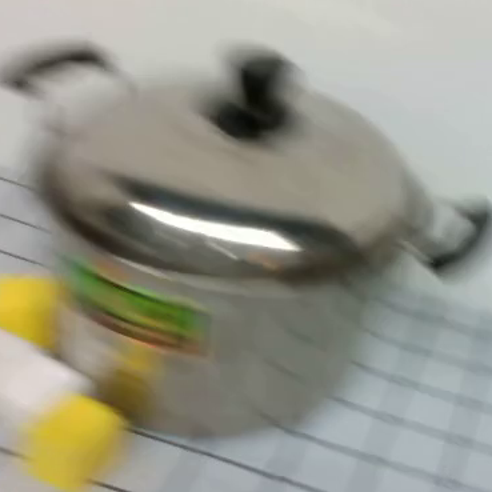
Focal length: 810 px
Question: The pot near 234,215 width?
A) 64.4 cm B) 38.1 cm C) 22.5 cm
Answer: C

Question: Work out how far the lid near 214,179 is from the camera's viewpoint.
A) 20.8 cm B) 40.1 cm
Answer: B

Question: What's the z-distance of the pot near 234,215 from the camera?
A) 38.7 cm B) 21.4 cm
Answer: A

